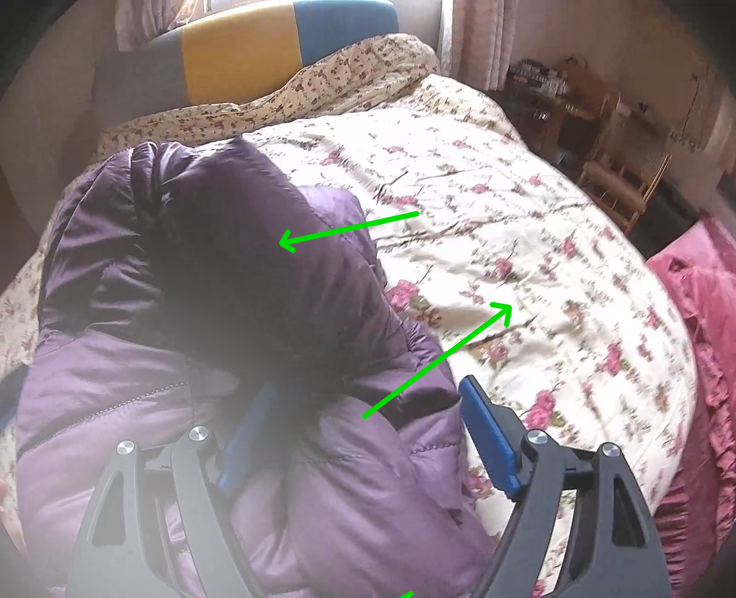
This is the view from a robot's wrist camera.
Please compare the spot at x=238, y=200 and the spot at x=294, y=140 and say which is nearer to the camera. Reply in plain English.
In this photo, of the spot at x=238, y=200 and the spot at x=294, y=140, the one closer to the camera is the spot at x=238, y=200.

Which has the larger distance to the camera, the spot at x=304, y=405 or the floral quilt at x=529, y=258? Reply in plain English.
When the spot at x=304, y=405 and the floral quilt at x=529, y=258 are compared by camera distance, the farther is the floral quilt at x=529, y=258.

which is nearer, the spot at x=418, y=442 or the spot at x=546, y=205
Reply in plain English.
Between the spot at x=546, y=205 and the spot at x=418, y=442, the nearer to the camera turns out to be the spot at x=418, y=442.

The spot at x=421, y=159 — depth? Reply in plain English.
In this image, the depth of the spot at x=421, y=159 is roughly 30.0 cm.

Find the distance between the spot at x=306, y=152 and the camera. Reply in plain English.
The image puts the spot at x=306, y=152 at a depth of 31.0 cm.

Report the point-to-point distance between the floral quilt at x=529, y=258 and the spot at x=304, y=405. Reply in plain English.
The straight-line distance between the floral quilt at x=529, y=258 and the spot at x=304, y=405 is 21.2 cm.

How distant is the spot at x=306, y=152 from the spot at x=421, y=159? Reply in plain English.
The distance separating the spot at x=421, y=159 and the spot at x=306, y=152 is roughly 14.1 cm.

